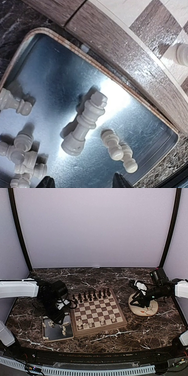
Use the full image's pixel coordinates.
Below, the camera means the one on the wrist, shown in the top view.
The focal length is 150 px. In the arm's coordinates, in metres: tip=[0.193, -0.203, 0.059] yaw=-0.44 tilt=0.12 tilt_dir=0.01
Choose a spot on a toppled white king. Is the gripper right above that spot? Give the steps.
Toppled white king: pixel (84, 123)
Going straight down, the gripper lands at: (79, 154)
Gap right in the picture ≈ 0.004 m
Gap up in the picture ≈ 0.029 m
Picture right, in the arm's axes = (cos(yaw), sin(yaw)) = (cos(-0.44), sin(-0.44)) = (0.905, -0.426)
Picture up, in the arm's axes = (-sin(yaw), cos(yaw)) = (0.426, 0.905)
Move = gap right · picture right + gap up · picture up = 0.004 · (0.905, -0.426) + 0.029 · (0.426, 0.905) = (0.016, 0.025) m
Goal = tip + move = (0.193, -0.203) + (0.016, 0.025) = (0.209, -0.178) m
Length of the move = √(0.016² + 0.025²) = 0.030 m
Lined up (within 0.02 m)? 0.030 ≥ 0.02, so no
